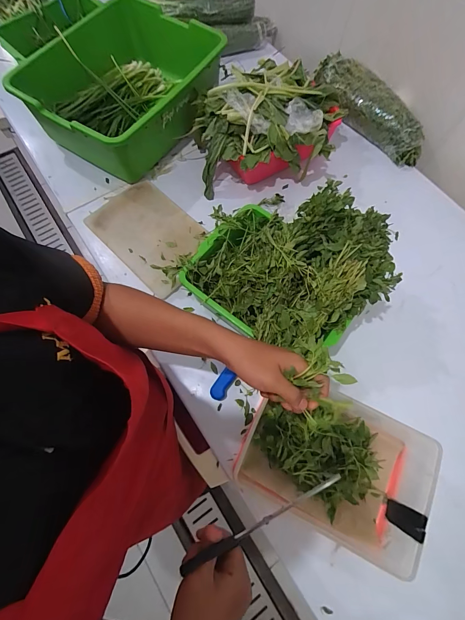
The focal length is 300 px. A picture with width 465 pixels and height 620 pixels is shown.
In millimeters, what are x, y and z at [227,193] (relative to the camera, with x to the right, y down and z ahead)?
(-14, -300, 773)

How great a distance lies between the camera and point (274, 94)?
68.3 centimetres

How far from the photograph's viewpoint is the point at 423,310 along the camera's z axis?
0.668 m

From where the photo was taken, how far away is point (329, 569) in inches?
19.31

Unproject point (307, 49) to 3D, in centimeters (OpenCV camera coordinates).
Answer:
(31.7, -110.2, 126.6)

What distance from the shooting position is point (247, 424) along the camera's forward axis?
0.566 meters

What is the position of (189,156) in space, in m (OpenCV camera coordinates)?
(-0.116, -0.415, 0.809)

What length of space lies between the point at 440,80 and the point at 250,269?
735 mm

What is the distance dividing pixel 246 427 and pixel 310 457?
12.7cm

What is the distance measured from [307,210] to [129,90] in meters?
0.663

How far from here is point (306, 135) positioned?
2.212ft

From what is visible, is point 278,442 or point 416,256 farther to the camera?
point 416,256

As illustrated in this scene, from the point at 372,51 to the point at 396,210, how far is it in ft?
1.589

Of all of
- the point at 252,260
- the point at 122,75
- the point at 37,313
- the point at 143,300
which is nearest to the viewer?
the point at 37,313

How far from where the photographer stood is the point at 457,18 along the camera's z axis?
656mm

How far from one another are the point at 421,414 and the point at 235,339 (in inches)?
17.32

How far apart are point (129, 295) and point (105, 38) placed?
889mm

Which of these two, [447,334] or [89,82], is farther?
[89,82]

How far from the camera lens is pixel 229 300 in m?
0.567

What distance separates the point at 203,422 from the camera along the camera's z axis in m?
0.576

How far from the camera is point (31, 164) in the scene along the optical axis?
196.1 cm

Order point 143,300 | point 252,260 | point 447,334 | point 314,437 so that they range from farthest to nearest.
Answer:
point 447,334 → point 252,260 → point 314,437 → point 143,300
